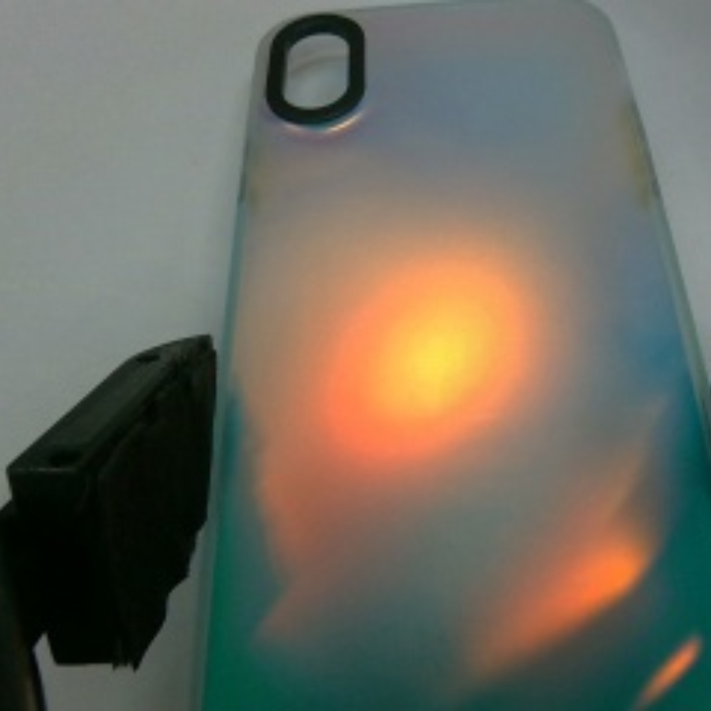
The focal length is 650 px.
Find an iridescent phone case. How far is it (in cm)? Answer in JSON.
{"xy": [475, 561], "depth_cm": 8.3}
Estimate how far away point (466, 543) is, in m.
0.08
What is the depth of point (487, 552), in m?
0.08
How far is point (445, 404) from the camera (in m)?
0.09
